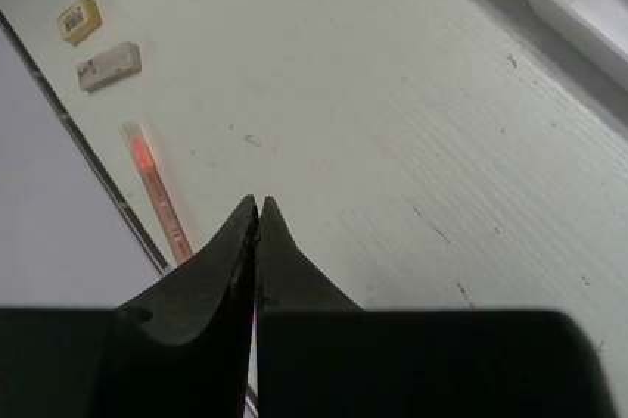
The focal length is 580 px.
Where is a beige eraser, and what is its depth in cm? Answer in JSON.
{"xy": [81, 18], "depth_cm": 44.5}
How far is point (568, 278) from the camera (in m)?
0.281
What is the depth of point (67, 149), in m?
0.456
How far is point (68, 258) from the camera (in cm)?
44.5
